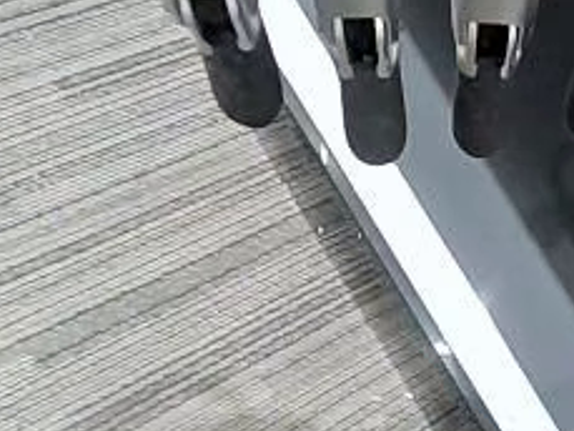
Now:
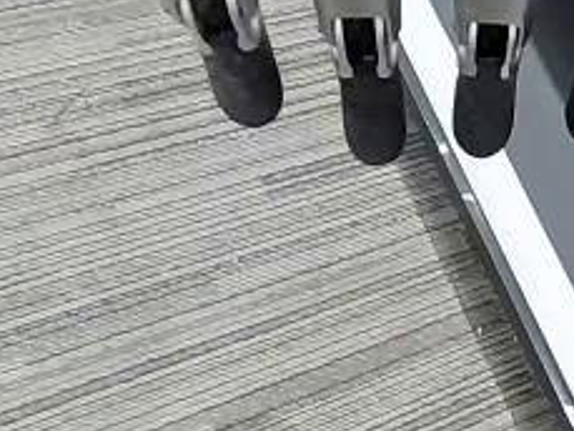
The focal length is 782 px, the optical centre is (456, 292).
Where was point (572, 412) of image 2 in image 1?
[407, 295]
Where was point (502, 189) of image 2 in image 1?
[311, 68]
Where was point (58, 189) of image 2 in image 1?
out of view
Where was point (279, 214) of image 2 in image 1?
[81, 121]
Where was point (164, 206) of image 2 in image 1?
out of view
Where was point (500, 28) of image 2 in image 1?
on the gripper
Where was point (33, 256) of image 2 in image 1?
out of view
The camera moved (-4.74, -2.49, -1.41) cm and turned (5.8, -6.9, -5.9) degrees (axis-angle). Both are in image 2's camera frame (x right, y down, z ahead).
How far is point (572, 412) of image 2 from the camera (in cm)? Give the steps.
Match in image 1: (407, 295)
Lens distortion: small
Without the rotation = (407, 295) rotated by (-5.8, 6.9, 5.9) degrees = (497, 374)
Parallax in x = 497 − 572 = -75 px
Pixels from centre = 497 − 456 = 41 px
Depth = (focal length × move right − pixels from centre × move ahead) ÷ parallax = (782 × (-4.74) − 41 × (-1.41)) ÷ (-75) = (-3706.68 − (-57.81)) ÷ (-75) = -3648.87 ÷ (-75) = 48.7 cm
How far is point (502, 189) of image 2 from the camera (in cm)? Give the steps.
Match in image 1: (311, 68)
Lens distortion: small
Without the rotation = (311, 68) rotated by (-5.8, 6.9, 5.9) degrees = (428, 145)
Parallax in x = 428 − 502 = -74 px
Pixels from centre = 428 − 456 = -28 px
Depth = (focal length × move right − pixels from centre × move ahead) ÷ parallax = (782 × (-4.74) − (-28) × (-1.41)) ÷ (-74) = (-3706.68 − 39.48) ÷ (-74) = -3746.16 ÷ (-74) = 50.6 cm
